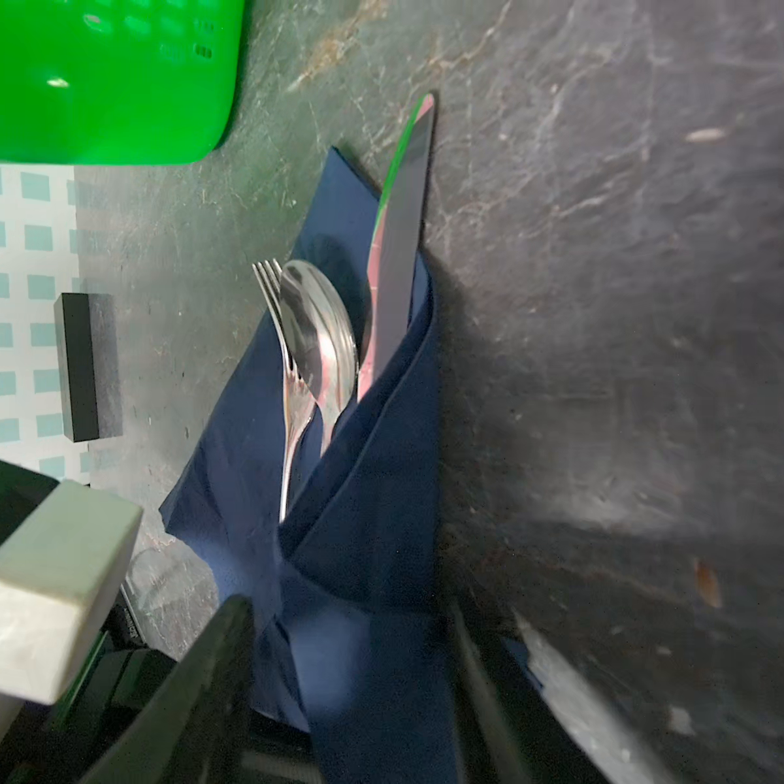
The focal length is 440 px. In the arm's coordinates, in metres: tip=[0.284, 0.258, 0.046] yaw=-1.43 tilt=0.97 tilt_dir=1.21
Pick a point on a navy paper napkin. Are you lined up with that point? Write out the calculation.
Navy paper napkin: at (336, 573)
Where the gripper would land if it went straight down: (402, 597)
Gap right in the picture ≈ -0.008 m
Gap up in the picture ≈ 0.006 m
Picture right, in the arm's axes = (cos(yaw), sin(yaw)) = (cos(-1.43), sin(-1.43)) = (0.140, -0.990)
Picture up, in the arm's axes = (-sin(yaw), cos(yaw)) = (0.990, 0.140)
Move = gap right · picture right + gap up · picture up = -0.008 · (0.140, -0.990) + 0.006 · (0.990, 0.140) = (0.005, 0.009) m
Goal = tip + move = (0.284, 0.258) + (0.005, 0.009) = (0.289, 0.267) m
Length of the move = √(0.005² + 0.009²) = 0.010 m
Lined up (within 0.02 m)? 0.010 < 0.02, so yes
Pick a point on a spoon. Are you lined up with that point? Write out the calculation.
Spoon: at (314, 314)
Where the gripper would land if it went straight down: (402, 597)
Gap right in the picture ≈ -0.037 m
Gap up in the picture ≈ 0.065 m
Picture right, in the arm's axes = (cos(yaw), sin(yaw)) = (cos(-1.43), sin(-1.43)) = (0.140, -0.990)
Picture up, in the arm's axes = (-sin(yaw), cos(yaw)) = (0.990, 0.140)
Move = gap right · picture right + gap up · picture up = -0.037 · (0.140, -0.990) + 0.065 · (0.990, 0.140) = (0.059, 0.046) m
Goal = tip + move = (0.284, 0.258) + (0.059, 0.046) = (0.343, 0.304) m
Length of the move = √(0.059² + 0.046²) = 0.075 m
Lined up (within 0.02 m)? 0.075 ≥ 0.02, so no
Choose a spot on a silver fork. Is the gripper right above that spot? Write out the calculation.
Silver fork: at (296, 396)
Where the gripper would land if it went straight down: (402, 597)
Gap right in the picture ≈ -0.065 m
Gap up in the picture ≈ 0.040 m
Picture right, in the arm's axes = (cos(yaw), sin(yaw)) = (cos(-1.43), sin(-1.43)) = (0.140, -0.990)
Picture up, in the arm's axes = (-sin(yaw), cos(yaw)) = (0.990, 0.140)
Move = gap right · picture right + gap up · picture up = -0.065 · (0.140, -0.990) + 0.040 · (0.990, 0.140) = (0.031, 0.070) m
Goal = tip + move = (0.284, 0.258) + (0.031, 0.070) = (0.315, 0.328) m
Length of the move = √(0.031² + 0.070²) = 0.077 m
Lined up (within 0.02 m)? 0.077 ≥ 0.02, so no
